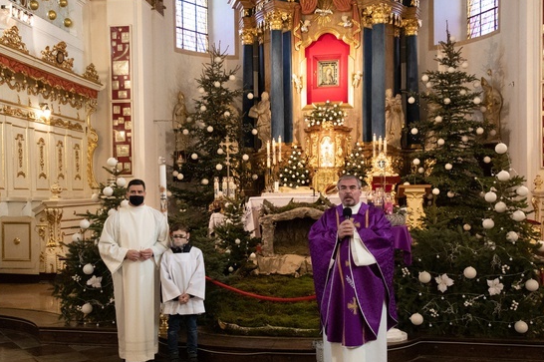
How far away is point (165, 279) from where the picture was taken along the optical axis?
537 centimetres

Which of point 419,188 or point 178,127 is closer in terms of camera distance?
point 419,188

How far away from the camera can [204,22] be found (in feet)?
61.9

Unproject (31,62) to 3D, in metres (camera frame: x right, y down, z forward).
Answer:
(-4.82, -2.37, 11.27)

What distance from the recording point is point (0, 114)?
10.8 m

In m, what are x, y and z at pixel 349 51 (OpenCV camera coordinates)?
(2.20, -3.70, 16.44)

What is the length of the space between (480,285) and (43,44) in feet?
34.6

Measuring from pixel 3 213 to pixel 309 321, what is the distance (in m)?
7.13

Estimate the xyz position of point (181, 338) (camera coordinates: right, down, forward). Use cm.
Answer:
(-97, 169, 606)

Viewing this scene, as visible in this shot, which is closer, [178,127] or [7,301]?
[7,301]

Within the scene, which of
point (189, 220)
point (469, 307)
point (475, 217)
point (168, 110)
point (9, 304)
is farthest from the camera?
point (168, 110)

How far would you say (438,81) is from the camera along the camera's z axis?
565 inches

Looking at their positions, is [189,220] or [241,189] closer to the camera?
[189,220]

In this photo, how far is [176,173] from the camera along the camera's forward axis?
15822 mm

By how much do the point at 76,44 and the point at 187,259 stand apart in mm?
10418

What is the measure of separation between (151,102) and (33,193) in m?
4.58

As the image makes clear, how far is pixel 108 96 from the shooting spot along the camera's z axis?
14673 millimetres

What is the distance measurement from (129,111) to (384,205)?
32.7 ft

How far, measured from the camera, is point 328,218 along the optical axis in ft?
15.9

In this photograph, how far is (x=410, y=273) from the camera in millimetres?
6232

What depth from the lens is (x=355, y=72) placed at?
1627 cm

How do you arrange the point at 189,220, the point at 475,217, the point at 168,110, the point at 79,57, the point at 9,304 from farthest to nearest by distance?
the point at 168,110
the point at 79,57
the point at 475,217
the point at 189,220
the point at 9,304

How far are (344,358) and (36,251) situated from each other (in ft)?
24.3
